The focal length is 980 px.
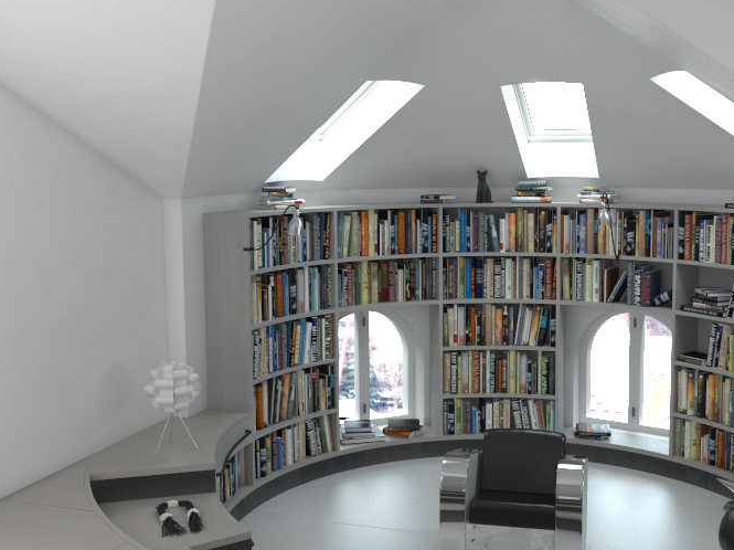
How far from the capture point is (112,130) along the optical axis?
17.9ft

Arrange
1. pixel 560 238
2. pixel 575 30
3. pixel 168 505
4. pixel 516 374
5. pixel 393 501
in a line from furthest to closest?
pixel 516 374
pixel 560 238
pixel 393 501
pixel 575 30
pixel 168 505

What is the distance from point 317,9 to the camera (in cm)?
465

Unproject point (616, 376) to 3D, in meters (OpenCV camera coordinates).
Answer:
(7.62, 3.08, 29.74)

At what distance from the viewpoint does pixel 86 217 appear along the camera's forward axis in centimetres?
573

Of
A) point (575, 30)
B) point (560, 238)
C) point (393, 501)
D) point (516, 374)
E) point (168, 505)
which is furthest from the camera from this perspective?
point (516, 374)

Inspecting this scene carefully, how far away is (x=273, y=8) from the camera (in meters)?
4.34

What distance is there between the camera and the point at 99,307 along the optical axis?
5.88m

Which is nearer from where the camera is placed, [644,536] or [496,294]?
[644,536]

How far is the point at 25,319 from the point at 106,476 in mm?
993

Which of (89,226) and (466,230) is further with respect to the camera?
(466,230)

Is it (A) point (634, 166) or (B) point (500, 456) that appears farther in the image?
(A) point (634, 166)

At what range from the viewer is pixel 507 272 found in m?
7.86

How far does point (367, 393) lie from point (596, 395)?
19.8 metres

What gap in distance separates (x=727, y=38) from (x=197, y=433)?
4.04m

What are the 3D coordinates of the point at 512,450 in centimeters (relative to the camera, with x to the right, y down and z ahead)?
(91, 109, 611)

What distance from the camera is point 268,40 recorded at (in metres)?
4.68

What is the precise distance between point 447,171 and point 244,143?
224 cm

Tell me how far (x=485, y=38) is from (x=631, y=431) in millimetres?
3562

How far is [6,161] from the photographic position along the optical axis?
5.08m

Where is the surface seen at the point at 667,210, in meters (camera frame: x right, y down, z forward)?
(2.32, -0.50, 7.50)

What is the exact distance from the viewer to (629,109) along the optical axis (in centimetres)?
670

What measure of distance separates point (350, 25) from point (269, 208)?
2.20 metres
